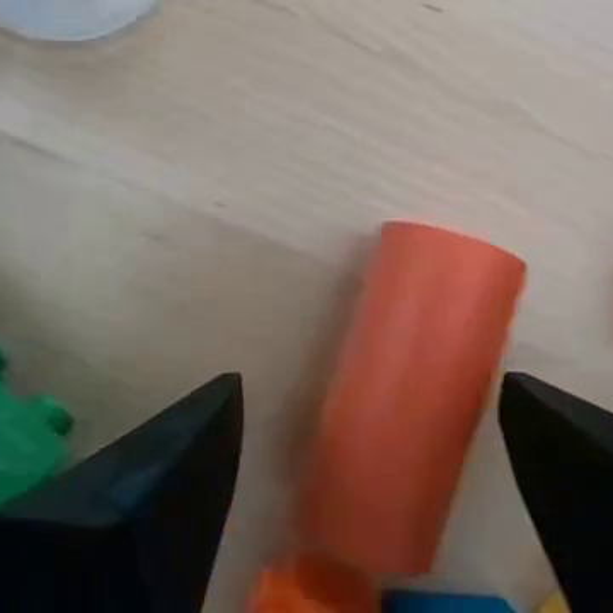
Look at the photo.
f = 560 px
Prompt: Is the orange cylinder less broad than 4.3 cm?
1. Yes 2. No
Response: 1

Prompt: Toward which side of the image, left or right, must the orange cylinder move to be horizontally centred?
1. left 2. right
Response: 1

